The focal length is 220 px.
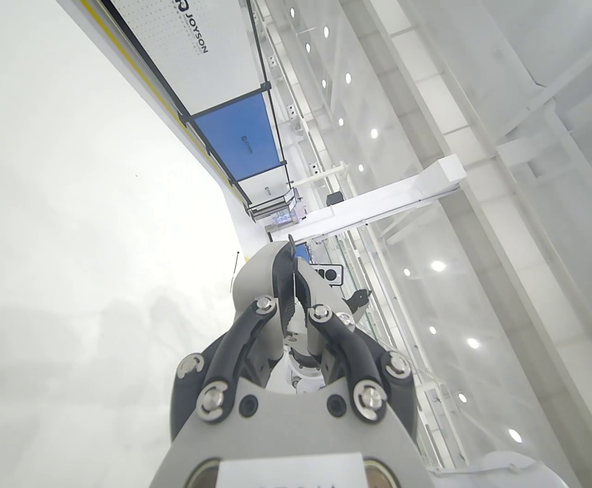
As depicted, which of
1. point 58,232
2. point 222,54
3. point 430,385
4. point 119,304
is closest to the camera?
point 58,232

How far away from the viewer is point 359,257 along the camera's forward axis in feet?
17.076

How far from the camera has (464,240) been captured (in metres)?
2.860

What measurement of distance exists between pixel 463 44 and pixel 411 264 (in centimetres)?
314.7

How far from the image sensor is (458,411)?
378.1 centimetres

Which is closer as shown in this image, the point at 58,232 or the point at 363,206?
the point at 58,232

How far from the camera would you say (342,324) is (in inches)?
3.32

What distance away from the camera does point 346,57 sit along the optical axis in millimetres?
3737

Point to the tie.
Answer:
[236, 263]

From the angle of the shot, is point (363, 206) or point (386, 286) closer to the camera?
point (363, 206)

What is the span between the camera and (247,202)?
3.940 meters

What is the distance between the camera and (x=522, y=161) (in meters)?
2.066

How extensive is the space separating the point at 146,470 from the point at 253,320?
0.225 metres

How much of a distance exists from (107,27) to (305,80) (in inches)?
180.12

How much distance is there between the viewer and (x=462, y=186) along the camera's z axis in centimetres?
246.6

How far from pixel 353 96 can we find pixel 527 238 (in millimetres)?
3575

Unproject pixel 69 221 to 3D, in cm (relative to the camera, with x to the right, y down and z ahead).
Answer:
(-21.0, -3.4, 19.6)

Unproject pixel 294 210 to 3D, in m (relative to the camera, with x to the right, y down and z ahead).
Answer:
(0.100, -0.854, 3.921)
